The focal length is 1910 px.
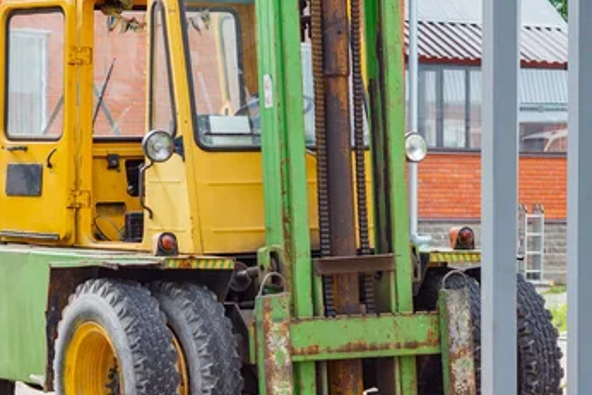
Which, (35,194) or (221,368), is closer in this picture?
(221,368)

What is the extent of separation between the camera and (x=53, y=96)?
34.2 ft

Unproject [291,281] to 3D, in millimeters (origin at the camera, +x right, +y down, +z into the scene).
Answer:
(-20, 400, 9103)

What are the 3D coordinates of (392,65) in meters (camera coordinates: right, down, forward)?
(0.48, -0.65, 9.38)

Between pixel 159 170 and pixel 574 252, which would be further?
pixel 159 170

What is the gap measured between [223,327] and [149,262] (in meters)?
0.48

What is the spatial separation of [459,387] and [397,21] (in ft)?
5.97

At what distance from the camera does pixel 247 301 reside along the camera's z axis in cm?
958

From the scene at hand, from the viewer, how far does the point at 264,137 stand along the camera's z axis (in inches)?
364

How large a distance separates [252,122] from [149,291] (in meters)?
1.02

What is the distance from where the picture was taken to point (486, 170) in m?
5.71

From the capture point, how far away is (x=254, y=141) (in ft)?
31.5

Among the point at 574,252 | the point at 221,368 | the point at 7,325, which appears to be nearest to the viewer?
the point at 574,252

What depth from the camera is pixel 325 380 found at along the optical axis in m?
9.11

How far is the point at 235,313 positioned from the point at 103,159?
60.0 inches

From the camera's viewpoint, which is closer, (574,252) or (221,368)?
(574,252)

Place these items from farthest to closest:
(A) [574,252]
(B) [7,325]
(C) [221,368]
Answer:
1. (B) [7,325]
2. (C) [221,368]
3. (A) [574,252]

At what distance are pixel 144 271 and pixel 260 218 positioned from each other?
0.64 m

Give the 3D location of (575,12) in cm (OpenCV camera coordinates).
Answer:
(83, -55, 564)

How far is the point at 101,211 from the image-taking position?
1048cm

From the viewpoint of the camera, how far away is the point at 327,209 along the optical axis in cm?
926

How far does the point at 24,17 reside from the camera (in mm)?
10745

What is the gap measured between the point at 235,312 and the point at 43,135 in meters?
1.78
